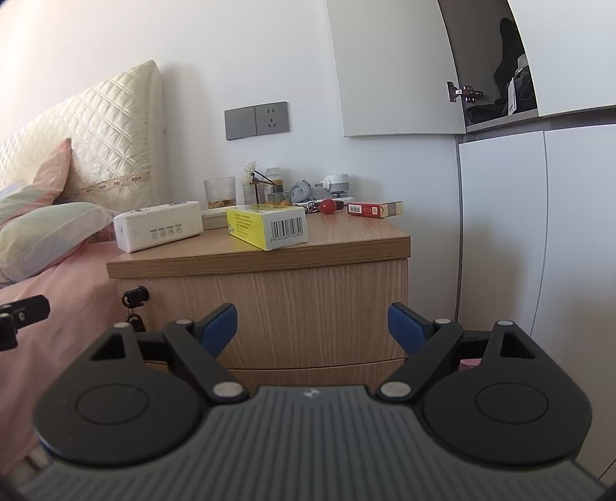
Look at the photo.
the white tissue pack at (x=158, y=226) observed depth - 38.6 cm
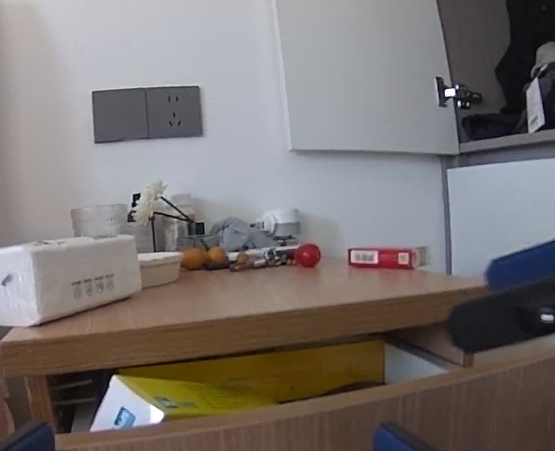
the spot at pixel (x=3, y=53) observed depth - 65.9 cm
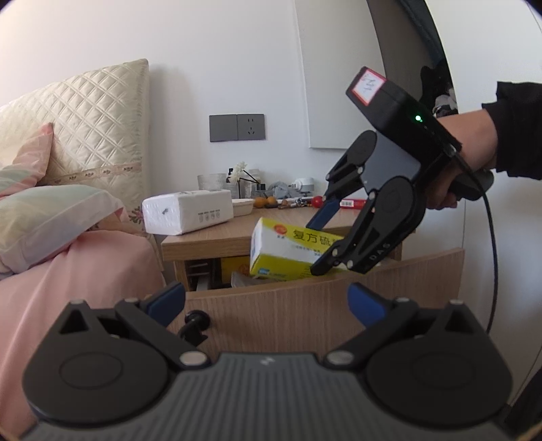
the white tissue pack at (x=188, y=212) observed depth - 34.4 cm
